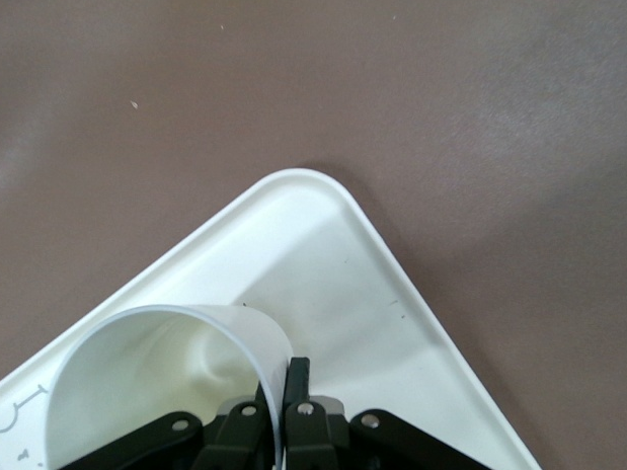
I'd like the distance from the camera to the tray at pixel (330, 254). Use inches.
7.8 inches or so.
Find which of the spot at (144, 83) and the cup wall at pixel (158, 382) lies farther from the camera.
That's the spot at (144, 83).
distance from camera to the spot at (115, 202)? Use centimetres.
The camera is 22.6 centimetres from the spot at (115, 202).
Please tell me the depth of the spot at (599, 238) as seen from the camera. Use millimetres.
The camera is 174 millimetres from the spot at (599, 238).
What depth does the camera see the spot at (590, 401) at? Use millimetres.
About 178 millimetres from the camera.
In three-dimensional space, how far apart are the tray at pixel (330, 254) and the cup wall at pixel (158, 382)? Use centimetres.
My estimate is 9.8 centimetres.
